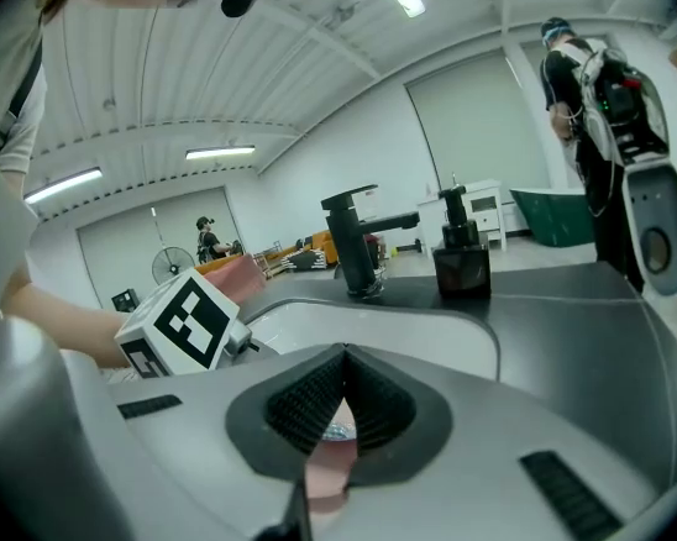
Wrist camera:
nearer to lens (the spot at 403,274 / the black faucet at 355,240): the black faucet at 355,240
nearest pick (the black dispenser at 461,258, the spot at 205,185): the black dispenser at 461,258
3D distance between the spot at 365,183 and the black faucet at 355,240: 9.9 ft
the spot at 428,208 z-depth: 6.8 ft
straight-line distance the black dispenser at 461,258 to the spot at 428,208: 7.3 ft
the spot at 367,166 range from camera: 9.1 ft
